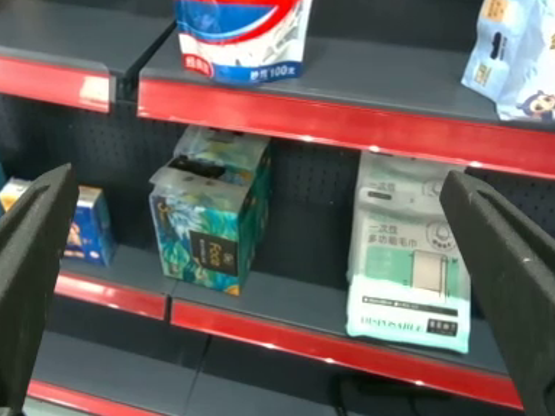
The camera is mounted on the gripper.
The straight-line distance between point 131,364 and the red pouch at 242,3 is 32.0 inches.
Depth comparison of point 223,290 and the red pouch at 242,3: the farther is point 223,290.
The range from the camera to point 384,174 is 31.8 inches.
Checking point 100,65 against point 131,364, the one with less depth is point 100,65.
